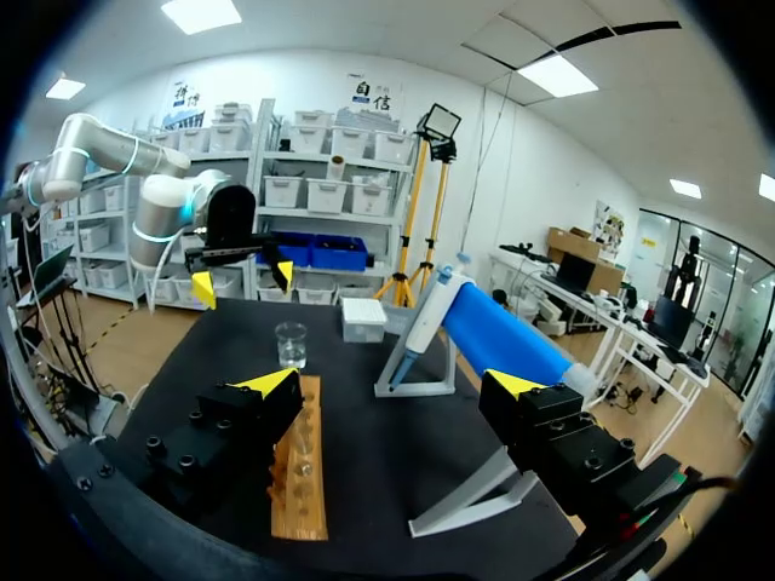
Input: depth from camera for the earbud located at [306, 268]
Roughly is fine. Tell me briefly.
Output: I can't find the earbud in this picture.
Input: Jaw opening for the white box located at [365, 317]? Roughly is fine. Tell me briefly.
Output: Around 113mm, I'd say.
